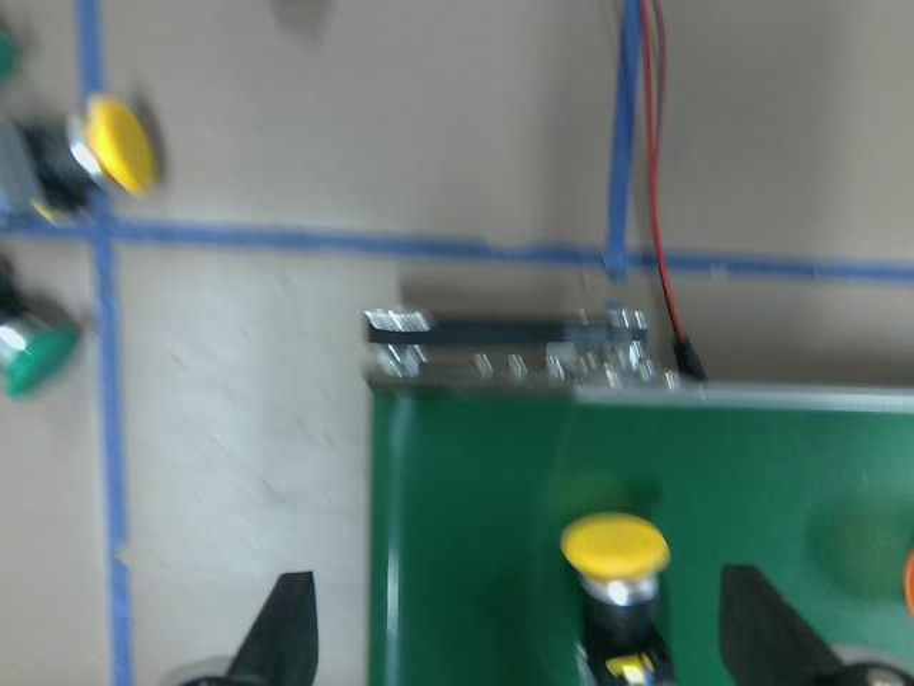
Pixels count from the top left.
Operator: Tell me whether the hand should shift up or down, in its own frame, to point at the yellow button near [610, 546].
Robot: down
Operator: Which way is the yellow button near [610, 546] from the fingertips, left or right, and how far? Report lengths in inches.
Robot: right by 1.9 in
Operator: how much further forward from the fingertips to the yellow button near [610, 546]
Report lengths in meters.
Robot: 0.104 m
